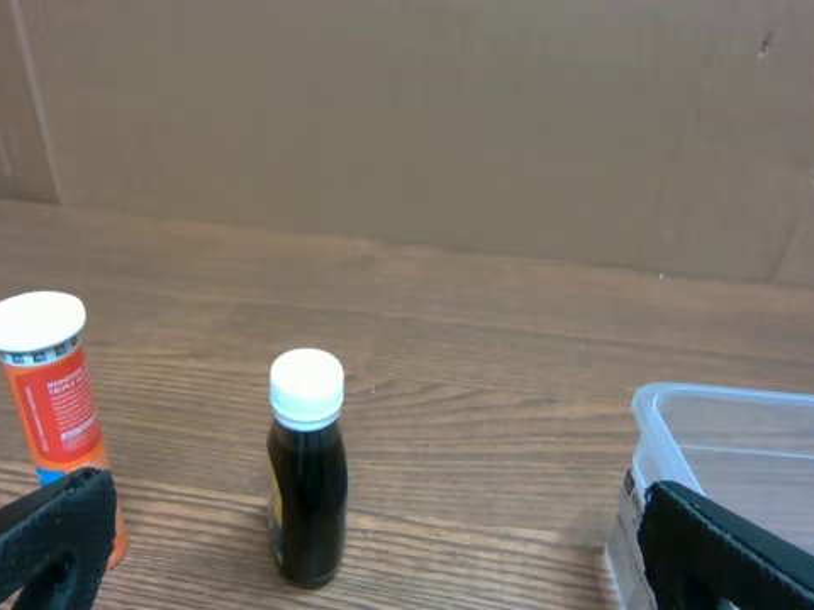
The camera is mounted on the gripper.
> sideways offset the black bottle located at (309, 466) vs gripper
Left: 2.7 centimeters.
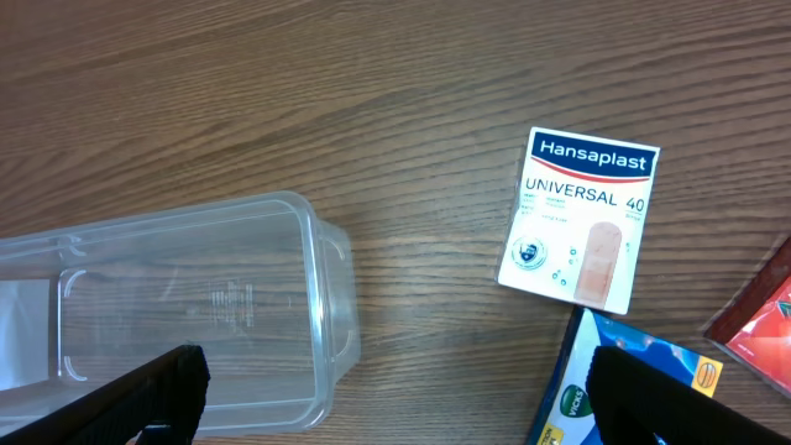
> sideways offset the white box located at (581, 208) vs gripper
Right: 11.7 centimeters.
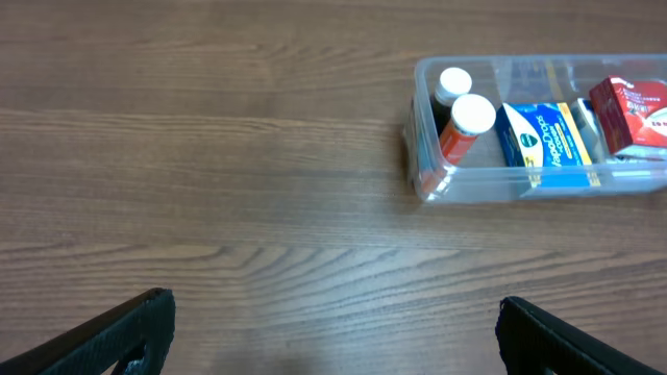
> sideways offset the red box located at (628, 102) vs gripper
Right: 31.1 centimeters.
